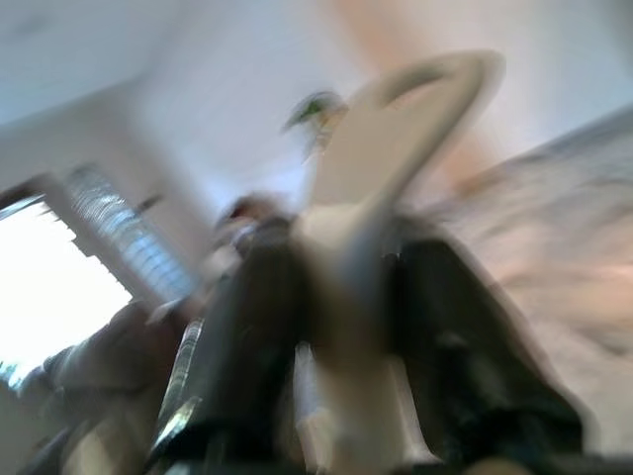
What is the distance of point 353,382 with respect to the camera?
3.22 inches

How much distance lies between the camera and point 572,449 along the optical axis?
0.210ft

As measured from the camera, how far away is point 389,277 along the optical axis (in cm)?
7.7

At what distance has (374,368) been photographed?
0.262 feet

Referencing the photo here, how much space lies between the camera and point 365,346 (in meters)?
0.08

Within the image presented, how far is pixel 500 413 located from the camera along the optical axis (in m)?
0.07

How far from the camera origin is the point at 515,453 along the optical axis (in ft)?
0.22

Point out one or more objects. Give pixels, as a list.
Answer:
- broom (346, 237)

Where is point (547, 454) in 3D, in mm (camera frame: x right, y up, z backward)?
(36, -35, -62)

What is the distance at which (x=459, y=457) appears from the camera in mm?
77

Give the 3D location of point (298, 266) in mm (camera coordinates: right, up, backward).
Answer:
(-3, -7, -75)
